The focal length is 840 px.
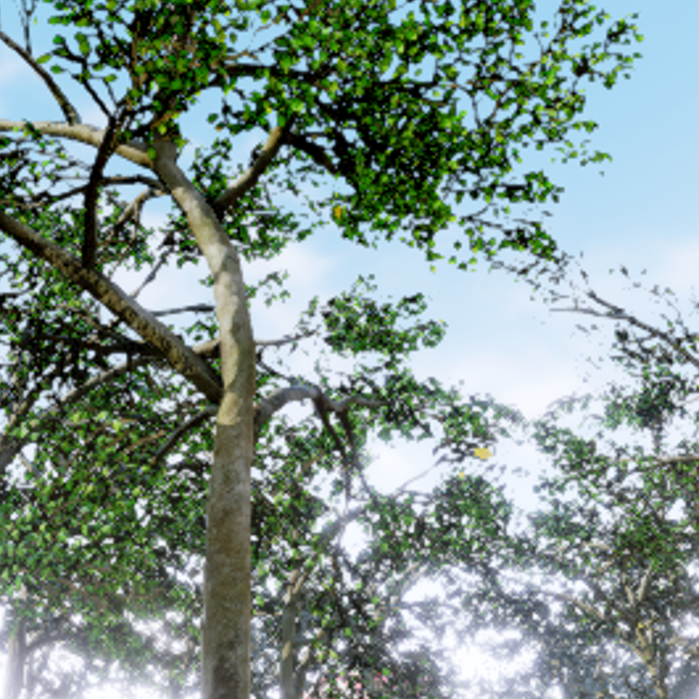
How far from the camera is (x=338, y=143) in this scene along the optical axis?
476 inches

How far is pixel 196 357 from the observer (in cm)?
921

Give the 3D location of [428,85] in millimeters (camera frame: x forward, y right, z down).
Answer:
(10680, 988, -3526)

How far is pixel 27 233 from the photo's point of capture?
8.98m

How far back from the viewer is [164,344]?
9.15 m

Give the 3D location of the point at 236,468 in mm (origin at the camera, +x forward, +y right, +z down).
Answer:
(8613, -1179, 1039)

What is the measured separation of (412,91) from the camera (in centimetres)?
1071

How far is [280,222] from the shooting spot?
17.8 m

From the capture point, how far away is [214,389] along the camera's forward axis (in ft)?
29.9

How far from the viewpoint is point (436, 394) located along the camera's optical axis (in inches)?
632

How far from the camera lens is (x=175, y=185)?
1031cm
